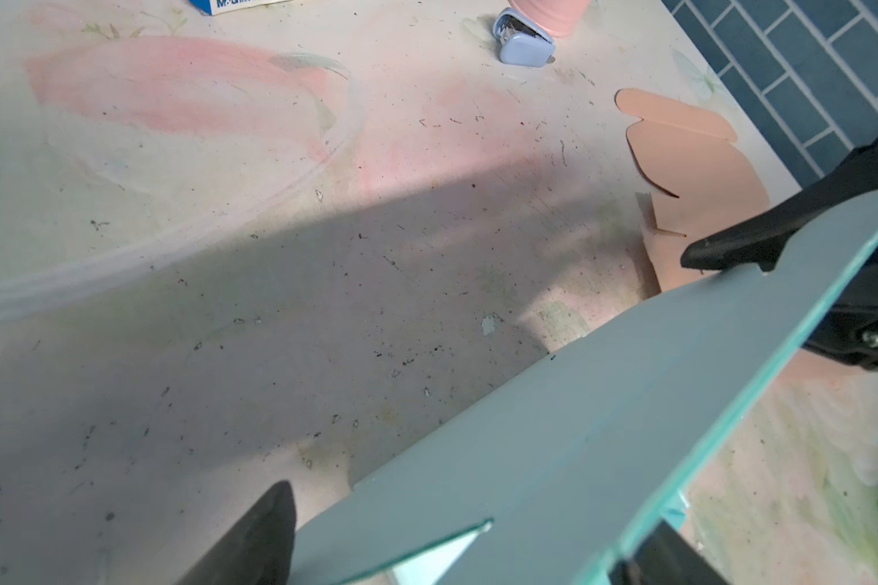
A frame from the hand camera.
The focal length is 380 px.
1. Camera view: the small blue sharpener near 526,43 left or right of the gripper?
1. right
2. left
1. right
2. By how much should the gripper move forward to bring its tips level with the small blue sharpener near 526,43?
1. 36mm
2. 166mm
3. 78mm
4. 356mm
4. 356mm
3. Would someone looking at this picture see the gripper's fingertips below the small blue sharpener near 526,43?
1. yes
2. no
1. yes
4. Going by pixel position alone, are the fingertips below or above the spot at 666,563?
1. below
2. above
2. above
